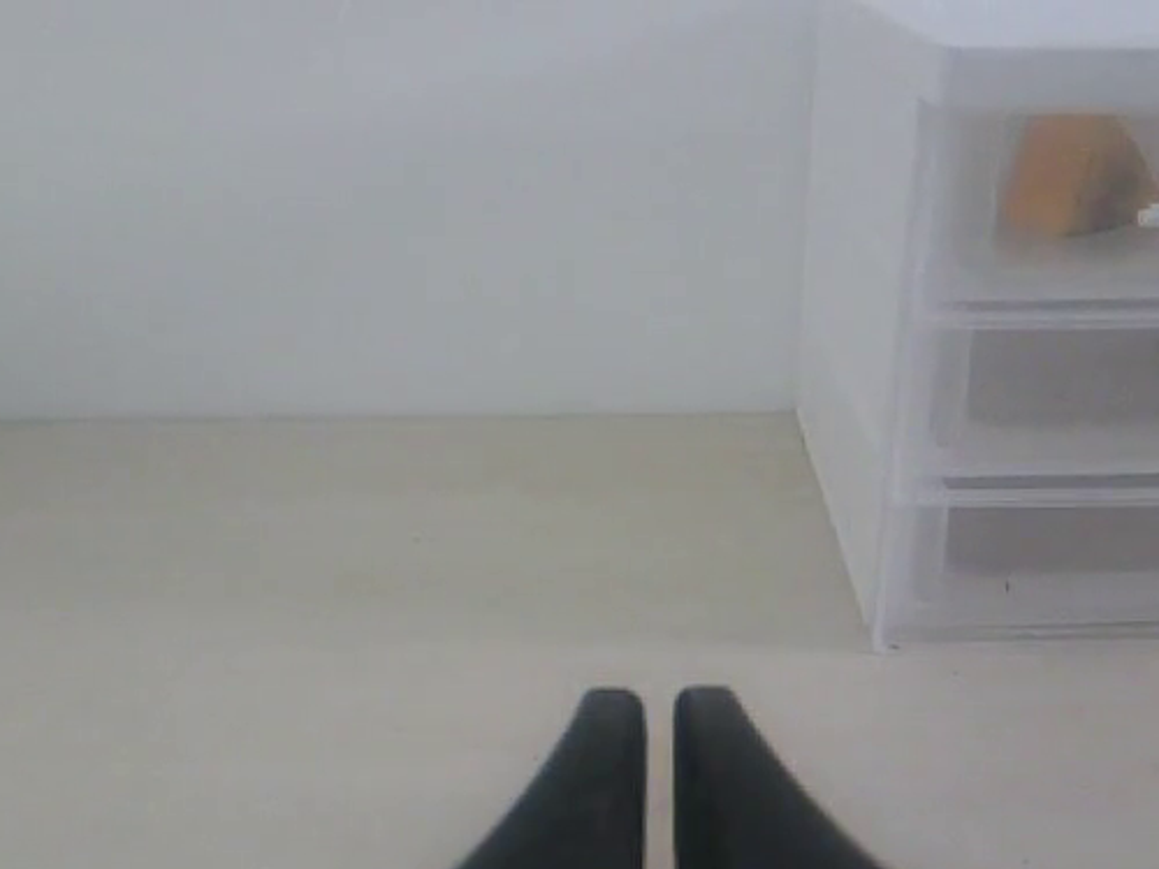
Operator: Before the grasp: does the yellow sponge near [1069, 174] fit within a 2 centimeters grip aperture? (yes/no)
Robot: No.
